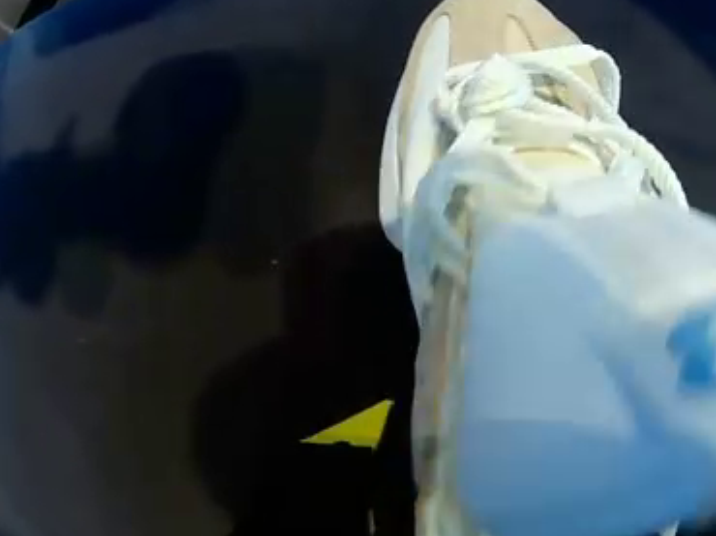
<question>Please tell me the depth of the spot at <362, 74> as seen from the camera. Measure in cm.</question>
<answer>Measured from the camera, the spot at <362, 74> is 20.1 centimetres away.</answer>
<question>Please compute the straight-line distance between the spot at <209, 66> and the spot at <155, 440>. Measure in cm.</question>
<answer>In the real scene, the spot at <209, 66> and the spot at <155, 440> are separated by 21.6 centimetres, point to point.</answer>
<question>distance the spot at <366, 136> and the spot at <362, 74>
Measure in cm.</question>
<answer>The straight-line distance between the spot at <366, 136> and the spot at <362, 74> is 3.7 centimetres.</answer>
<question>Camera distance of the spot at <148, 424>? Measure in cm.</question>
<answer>The estimated depth of the spot at <148, 424> from the camera is 20.1 centimetres.</answer>
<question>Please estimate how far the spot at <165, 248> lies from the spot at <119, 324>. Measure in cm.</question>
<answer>As the crow flies, the spot at <165, 248> to the spot at <119, 324> is 5.5 centimetres.</answer>
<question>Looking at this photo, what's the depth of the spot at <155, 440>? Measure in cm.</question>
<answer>The estimated depth of the spot at <155, 440> from the camera is 19.9 centimetres.</answer>
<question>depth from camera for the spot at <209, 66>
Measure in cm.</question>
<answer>The camera is separated from the spot at <209, 66> by 21.5 centimetres.</answer>
